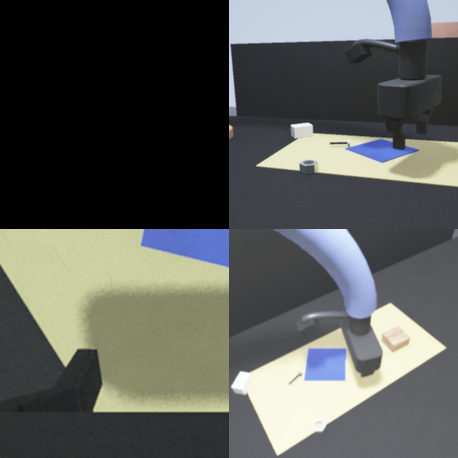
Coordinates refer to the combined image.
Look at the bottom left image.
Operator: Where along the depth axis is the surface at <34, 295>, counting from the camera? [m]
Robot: About 0.195 m.
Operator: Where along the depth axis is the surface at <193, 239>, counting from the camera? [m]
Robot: About 0.164 m.
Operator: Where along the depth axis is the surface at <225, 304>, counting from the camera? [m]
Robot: About 0.180 m.
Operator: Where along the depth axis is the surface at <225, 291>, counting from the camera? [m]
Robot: About 0.176 m.
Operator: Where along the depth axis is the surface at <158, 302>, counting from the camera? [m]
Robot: About 0.185 m.
